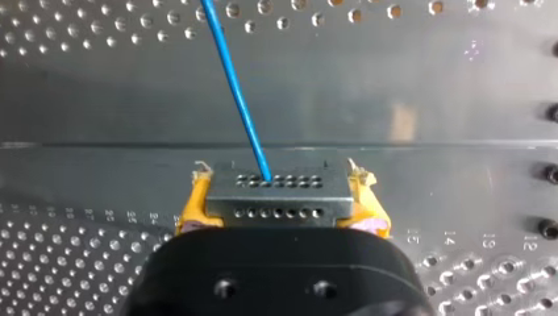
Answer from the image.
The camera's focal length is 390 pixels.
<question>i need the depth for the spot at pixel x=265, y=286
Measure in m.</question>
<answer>0.073 m</answer>
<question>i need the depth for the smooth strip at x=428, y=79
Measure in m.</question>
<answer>0.207 m</answer>
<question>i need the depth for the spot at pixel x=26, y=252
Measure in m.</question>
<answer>0.347 m</answer>
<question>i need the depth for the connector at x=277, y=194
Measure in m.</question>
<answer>0.115 m</answer>
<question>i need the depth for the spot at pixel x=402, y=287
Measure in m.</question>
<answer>0.075 m</answer>
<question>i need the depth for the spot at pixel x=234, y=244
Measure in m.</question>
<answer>0.084 m</answer>
